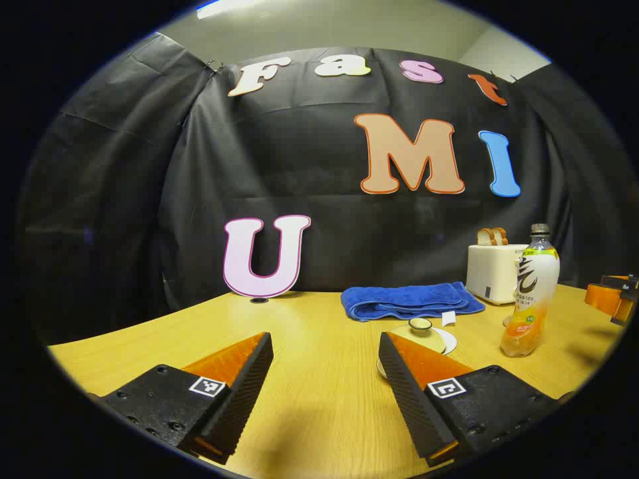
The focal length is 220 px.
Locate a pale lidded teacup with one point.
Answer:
(423, 328)

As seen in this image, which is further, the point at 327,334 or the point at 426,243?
the point at 426,243

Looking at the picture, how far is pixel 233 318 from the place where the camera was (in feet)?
1.366

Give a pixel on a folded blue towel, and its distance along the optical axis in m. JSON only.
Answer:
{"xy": [410, 301], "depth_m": 0.457}

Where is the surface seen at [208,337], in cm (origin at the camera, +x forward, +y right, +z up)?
(30.0, -19.7, -19.4)

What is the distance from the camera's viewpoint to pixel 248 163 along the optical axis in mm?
682

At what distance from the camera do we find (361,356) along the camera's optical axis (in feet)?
0.880

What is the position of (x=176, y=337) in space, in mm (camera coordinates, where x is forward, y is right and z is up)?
(274, -253, -194)

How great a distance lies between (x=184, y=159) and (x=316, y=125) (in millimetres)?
522

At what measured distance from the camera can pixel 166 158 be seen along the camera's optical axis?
0.621m

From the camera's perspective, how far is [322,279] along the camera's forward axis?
664mm

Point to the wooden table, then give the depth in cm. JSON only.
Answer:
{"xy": [315, 399], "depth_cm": 16.8}

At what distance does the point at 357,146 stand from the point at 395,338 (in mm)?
641

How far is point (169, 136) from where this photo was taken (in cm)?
61.5

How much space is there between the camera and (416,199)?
59.1cm

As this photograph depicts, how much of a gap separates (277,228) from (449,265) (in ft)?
1.880

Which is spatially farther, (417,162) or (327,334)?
(417,162)

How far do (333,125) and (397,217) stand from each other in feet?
1.342

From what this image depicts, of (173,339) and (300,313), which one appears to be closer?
(173,339)

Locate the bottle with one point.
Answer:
(531, 293)

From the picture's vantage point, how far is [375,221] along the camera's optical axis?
0.626 metres
